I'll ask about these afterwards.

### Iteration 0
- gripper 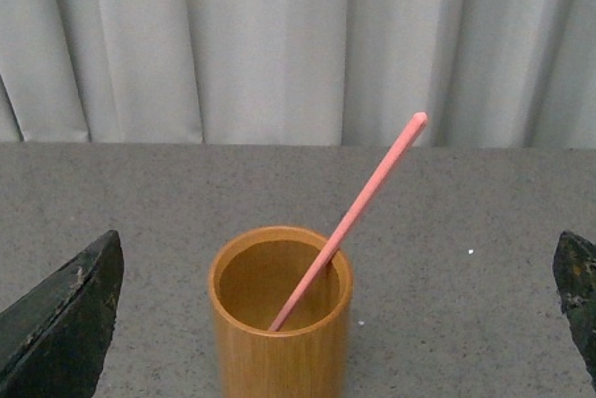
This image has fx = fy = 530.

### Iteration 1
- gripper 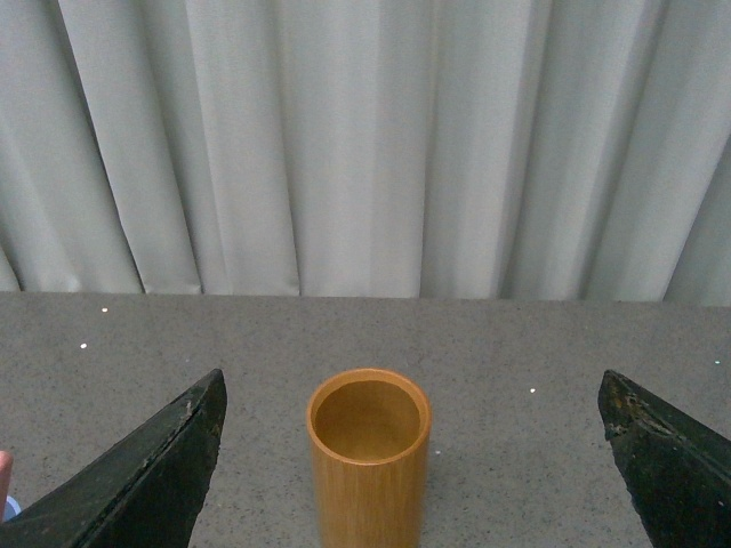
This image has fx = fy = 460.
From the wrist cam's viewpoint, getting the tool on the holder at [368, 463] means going down.
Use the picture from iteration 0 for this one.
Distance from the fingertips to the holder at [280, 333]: 7 inches.
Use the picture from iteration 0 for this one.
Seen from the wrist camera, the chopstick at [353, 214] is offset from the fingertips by 1 inch to the right.
